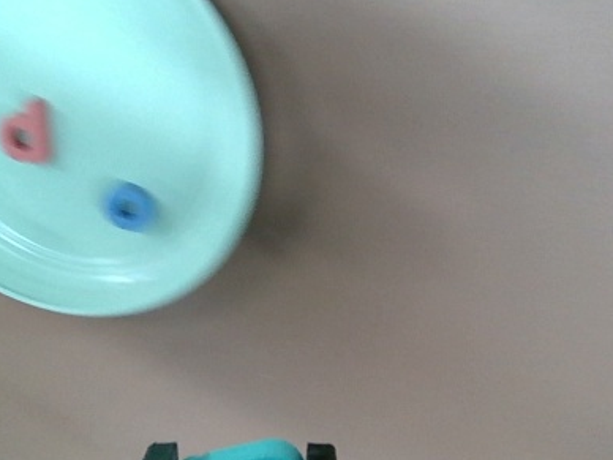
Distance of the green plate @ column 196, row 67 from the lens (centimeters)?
28.2 cm
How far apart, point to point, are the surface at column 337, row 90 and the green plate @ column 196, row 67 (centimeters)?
6.6 cm
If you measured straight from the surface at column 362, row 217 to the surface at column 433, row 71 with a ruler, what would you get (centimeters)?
7.8 cm
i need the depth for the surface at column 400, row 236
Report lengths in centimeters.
31.4 cm
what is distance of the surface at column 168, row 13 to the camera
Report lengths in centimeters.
27.5 cm
